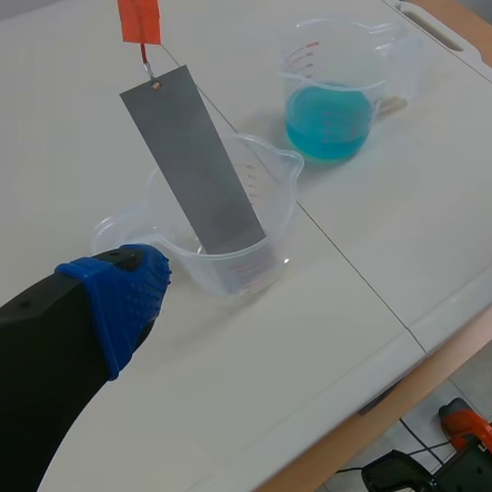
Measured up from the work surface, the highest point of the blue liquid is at 7.3 cm.
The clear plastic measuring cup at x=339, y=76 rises 8.3 cm from the work surface.
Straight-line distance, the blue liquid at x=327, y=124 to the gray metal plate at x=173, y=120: 13.1 cm.
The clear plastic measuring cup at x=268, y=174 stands 8.6 cm high.
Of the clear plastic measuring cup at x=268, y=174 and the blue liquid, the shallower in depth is the clear plastic measuring cup.
